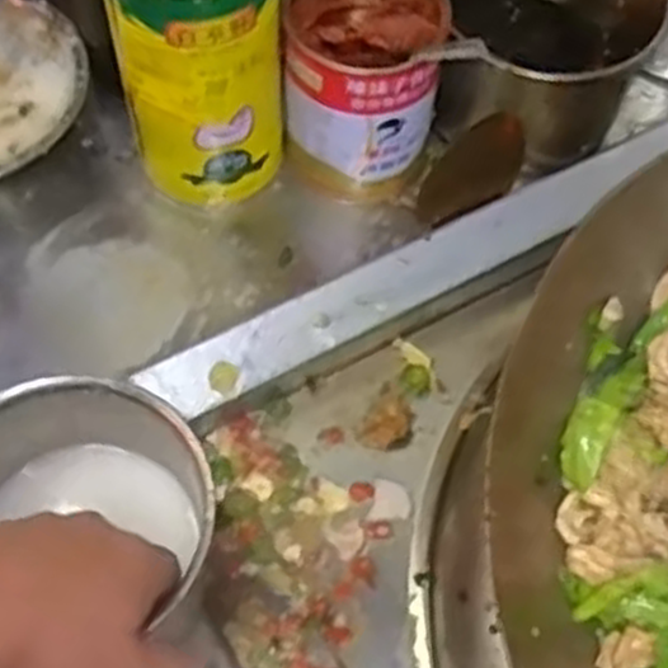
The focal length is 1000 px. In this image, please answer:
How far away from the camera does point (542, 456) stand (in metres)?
0.510

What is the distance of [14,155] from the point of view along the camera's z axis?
0.641 metres

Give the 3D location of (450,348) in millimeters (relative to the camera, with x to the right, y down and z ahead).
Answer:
(78, 10, 670)

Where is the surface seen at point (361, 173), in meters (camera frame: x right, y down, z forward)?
(0.018, -0.105, 0.657)

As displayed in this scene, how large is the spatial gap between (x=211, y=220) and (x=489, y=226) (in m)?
0.186

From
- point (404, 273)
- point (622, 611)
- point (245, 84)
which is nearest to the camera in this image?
point (622, 611)

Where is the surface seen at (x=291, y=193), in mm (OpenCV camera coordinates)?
(-29, -95, 683)

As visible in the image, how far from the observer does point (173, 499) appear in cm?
51.4

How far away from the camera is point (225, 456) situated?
630mm

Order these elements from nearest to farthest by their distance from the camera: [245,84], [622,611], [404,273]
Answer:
1. [622,611]
2. [245,84]
3. [404,273]

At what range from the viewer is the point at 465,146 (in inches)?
24.41

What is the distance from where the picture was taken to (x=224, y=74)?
0.572 metres

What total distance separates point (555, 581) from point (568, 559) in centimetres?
1.3

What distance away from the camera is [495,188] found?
0.659 meters

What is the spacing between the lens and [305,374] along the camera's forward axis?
2.135 ft

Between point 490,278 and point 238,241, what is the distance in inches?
6.70

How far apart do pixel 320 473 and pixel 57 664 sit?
0.270 metres

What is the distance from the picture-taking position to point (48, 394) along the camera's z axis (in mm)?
494

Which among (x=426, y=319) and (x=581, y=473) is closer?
(x=581, y=473)

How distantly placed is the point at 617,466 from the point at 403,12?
31.1 centimetres

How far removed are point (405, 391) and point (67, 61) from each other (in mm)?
325

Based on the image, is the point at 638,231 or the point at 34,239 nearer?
the point at 638,231
